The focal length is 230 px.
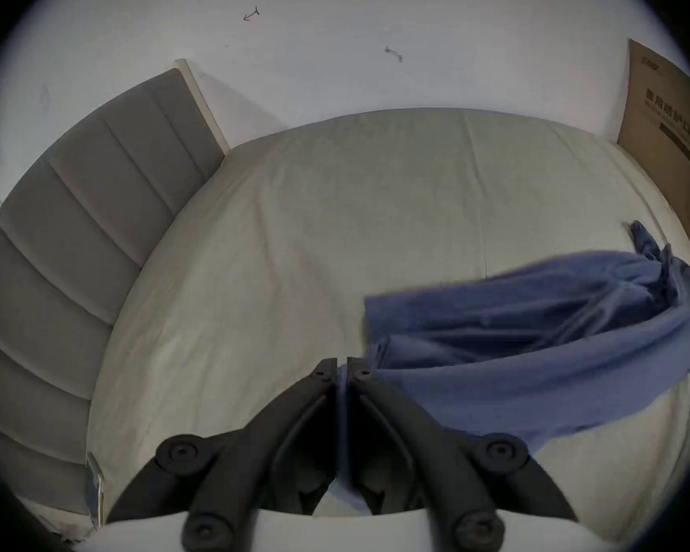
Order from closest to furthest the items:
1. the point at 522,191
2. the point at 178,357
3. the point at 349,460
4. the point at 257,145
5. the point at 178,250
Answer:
the point at 349,460, the point at 178,357, the point at 522,191, the point at 178,250, the point at 257,145

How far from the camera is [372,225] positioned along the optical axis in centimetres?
26.0

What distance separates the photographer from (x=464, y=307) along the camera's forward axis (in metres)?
0.18

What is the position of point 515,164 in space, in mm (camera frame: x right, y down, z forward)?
(287, -184, 279)

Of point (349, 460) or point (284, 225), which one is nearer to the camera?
point (349, 460)

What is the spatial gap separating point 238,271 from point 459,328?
255mm

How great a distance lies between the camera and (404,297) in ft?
0.64

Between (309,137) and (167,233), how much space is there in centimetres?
41.0

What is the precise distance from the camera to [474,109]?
0.45 meters

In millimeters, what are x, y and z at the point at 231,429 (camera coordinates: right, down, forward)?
(-102, 141, 159)

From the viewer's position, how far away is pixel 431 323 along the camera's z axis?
177mm

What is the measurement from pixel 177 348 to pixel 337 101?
2.216 feet

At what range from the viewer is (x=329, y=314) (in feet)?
0.68

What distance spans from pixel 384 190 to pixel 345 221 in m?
0.08

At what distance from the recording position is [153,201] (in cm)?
37.9

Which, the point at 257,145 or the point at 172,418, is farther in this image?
the point at 257,145

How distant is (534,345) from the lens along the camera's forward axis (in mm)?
144

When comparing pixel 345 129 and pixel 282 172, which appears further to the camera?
pixel 345 129

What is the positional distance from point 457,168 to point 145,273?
60.2 cm

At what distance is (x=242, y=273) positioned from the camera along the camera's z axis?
0.26 metres

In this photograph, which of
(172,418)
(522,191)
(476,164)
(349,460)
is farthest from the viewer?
(476,164)

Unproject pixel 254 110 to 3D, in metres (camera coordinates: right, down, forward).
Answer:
(-0.275, -0.506, 0.534)

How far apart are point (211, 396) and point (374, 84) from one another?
2.374 ft
